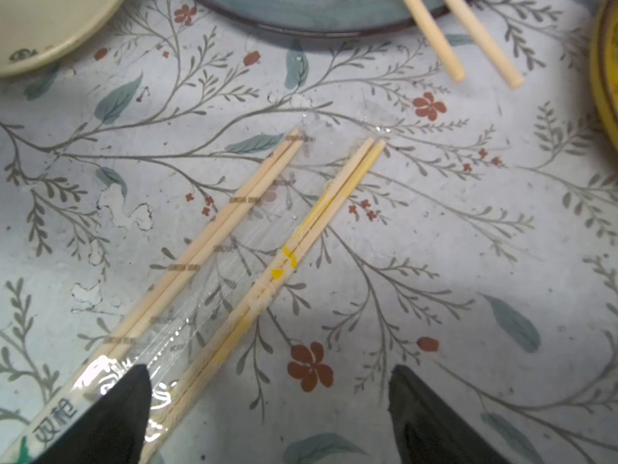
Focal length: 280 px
Query: Does the gripper undershoot the patterned plate seen at (323, 5) with its fingertips when it advances 200mm in its pointing direction?
Result: no
Query: On which side of the gripper's jaws does the patterned plate seen at (323, 5) appear in the photo, left or right?
Result: right
Query: I need the gripper to get closer to the patterned plate seen at (323, 5). In the image, should it go down or up?
Result: up
